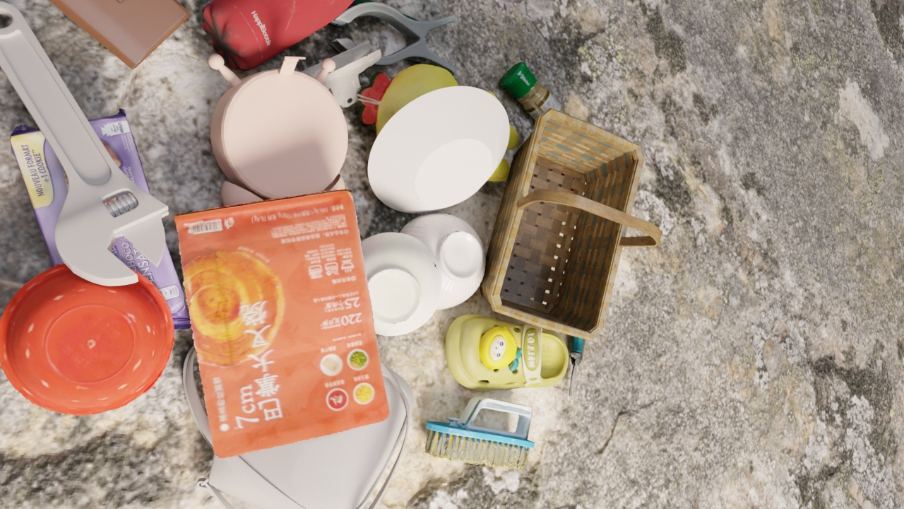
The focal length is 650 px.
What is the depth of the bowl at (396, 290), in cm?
69.2
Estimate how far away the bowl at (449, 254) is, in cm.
76.4
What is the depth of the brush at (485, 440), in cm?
75.8
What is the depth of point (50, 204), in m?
0.55
